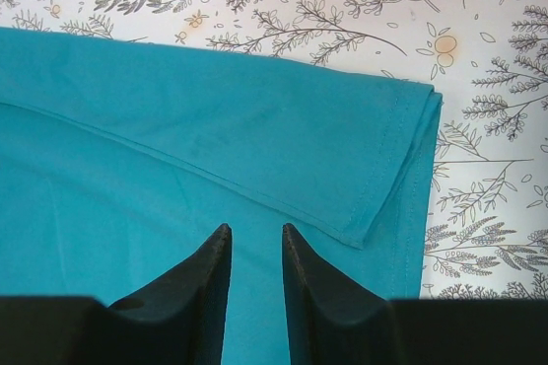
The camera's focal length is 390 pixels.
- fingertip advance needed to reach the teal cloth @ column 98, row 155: 13.4 centimeters
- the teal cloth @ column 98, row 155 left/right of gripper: left
